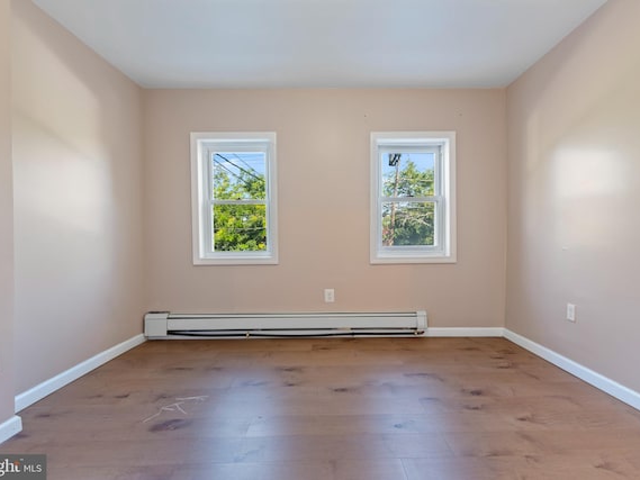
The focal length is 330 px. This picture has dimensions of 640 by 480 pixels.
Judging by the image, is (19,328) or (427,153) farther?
(427,153)

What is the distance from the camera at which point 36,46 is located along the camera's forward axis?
2.10 metres

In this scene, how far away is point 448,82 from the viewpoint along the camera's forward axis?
3.08 meters

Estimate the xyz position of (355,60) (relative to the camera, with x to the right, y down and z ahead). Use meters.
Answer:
(0.30, -1.46, 2.66)

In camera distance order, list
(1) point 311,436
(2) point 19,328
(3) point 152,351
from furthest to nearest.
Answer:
1. (3) point 152,351
2. (2) point 19,328
3. (1) point 311,436

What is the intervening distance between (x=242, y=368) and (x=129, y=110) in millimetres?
2512

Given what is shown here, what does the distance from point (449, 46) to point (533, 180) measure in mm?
1325

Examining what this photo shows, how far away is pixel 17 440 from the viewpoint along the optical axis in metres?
1.65

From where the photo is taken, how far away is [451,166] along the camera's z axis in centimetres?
323

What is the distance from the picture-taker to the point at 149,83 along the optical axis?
314 centimetres

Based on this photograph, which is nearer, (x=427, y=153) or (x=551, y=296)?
(x=551, y=296)

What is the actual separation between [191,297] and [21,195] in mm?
1625

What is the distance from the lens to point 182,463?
4.82 ft

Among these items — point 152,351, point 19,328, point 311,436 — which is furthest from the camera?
point 152,351

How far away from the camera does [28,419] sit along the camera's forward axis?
72.7 inches

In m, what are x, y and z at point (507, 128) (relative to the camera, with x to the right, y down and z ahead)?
(1.84, -1.09, 3.16)

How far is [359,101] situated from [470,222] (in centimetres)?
162

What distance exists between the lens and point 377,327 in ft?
10.4

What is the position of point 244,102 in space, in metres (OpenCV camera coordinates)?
(-0.73, -1.34, 3.23)

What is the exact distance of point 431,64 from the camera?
2.75 metres

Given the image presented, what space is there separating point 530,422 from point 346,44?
8.86 feet

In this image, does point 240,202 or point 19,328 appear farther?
point 240,202

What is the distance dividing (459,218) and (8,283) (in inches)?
132
